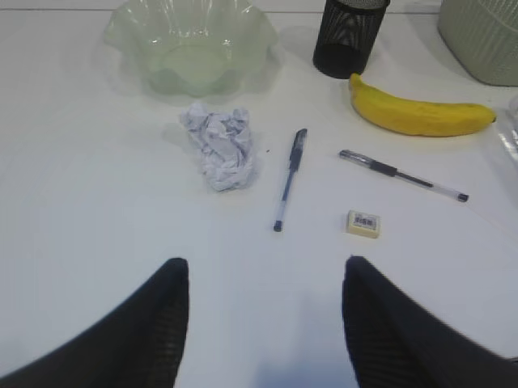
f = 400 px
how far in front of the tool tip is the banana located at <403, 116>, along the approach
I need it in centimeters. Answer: ~38.7 cm
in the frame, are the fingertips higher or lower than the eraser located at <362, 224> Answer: lower
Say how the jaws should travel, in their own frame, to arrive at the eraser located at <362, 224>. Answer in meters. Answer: right 0.100 m / down 0.114 m / forward 0.262 m
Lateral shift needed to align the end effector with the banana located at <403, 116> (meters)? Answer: right 0.172 m
